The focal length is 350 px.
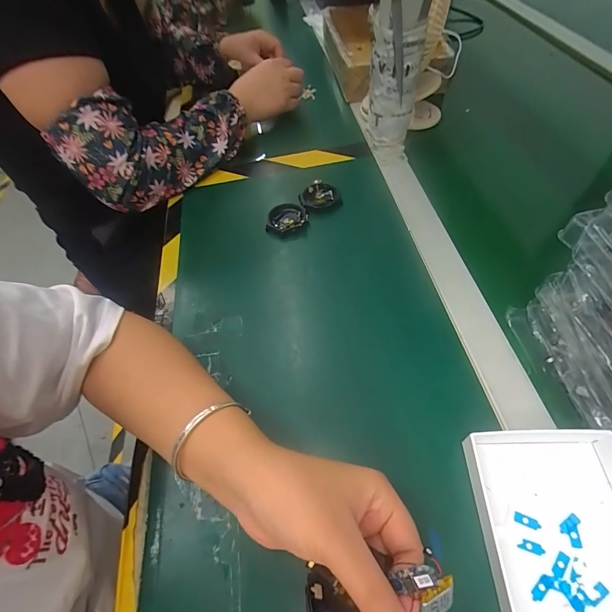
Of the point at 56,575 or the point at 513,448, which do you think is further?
the point at 513,448

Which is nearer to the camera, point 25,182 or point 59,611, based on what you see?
point 59,611

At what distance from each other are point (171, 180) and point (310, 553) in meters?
0.453

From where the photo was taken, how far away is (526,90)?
2.477ft

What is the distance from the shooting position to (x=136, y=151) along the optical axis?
0.428 meters

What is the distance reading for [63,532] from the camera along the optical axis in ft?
0.747

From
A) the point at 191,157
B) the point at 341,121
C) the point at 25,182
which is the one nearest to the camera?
the point at 191,157

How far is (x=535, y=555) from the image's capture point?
0.231 m

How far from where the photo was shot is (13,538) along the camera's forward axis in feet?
0.640

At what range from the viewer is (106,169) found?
42.0 cm

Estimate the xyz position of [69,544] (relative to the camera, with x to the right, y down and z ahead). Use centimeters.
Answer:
(-15.7, 15.9, 23.0)

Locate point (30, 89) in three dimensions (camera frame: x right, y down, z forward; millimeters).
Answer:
(-297, -233, 371)

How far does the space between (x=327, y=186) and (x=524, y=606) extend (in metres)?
0.442

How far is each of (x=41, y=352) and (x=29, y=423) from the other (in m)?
0.052

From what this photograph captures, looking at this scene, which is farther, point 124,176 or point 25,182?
point 25,182

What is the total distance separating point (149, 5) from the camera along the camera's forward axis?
0.661 meters

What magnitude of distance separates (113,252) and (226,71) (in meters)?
0.395

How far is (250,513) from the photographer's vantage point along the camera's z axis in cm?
20.4

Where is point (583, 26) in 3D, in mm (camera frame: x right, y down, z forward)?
(721, -726, 896)

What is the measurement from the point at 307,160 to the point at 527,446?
0.439 m

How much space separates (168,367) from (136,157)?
29.6cm

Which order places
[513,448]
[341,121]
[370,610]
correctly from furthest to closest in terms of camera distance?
[341,121], [513,448], [370,610]

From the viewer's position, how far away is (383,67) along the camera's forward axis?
402 millimetres
